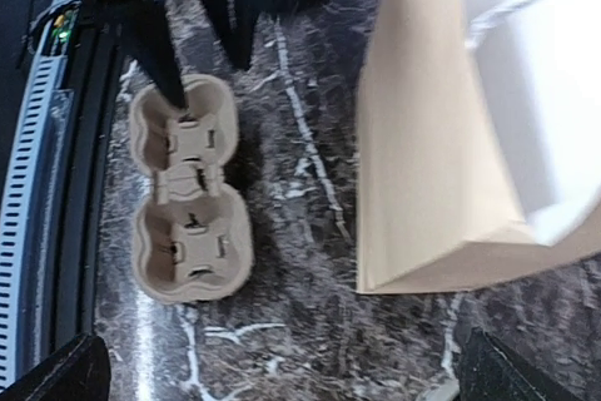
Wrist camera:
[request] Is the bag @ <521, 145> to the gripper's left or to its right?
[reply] right
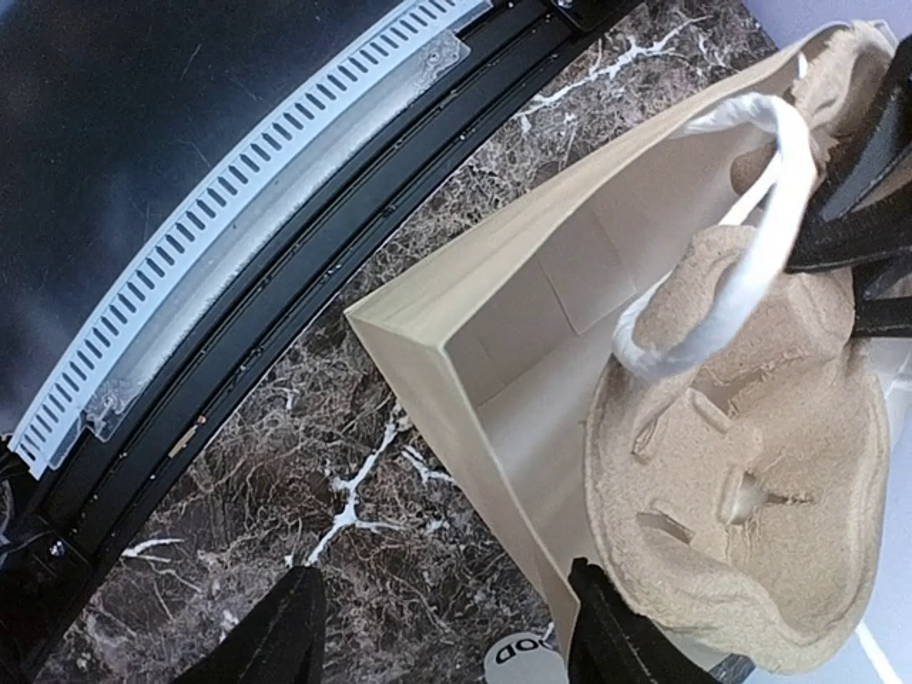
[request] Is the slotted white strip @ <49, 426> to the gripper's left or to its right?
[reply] left
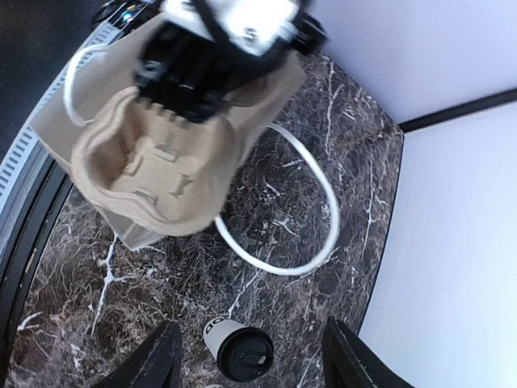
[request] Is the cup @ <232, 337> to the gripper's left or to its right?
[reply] left
